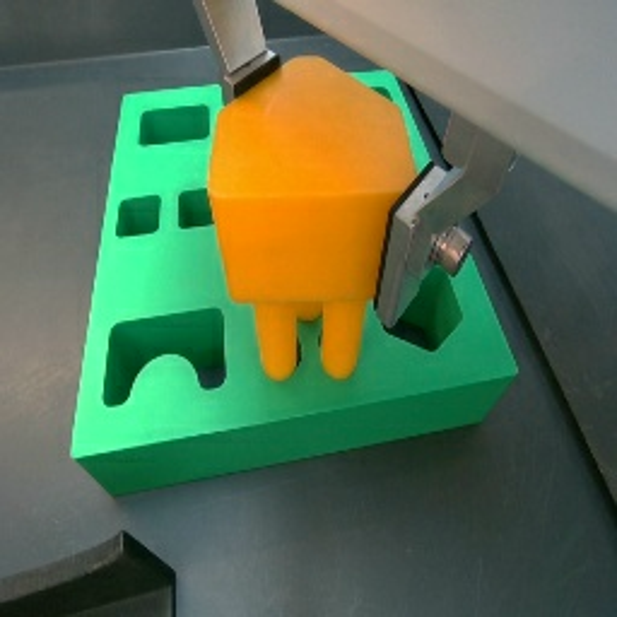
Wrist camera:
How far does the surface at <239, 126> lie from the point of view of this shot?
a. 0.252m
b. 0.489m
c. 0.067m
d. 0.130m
d
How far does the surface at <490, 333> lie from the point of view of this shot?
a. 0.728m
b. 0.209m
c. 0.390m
b
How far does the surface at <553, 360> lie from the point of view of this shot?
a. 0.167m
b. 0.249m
b
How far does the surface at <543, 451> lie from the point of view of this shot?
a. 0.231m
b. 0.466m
a
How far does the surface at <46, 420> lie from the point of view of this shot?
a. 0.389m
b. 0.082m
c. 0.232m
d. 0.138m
c
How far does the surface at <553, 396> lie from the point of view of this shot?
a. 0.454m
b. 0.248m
b
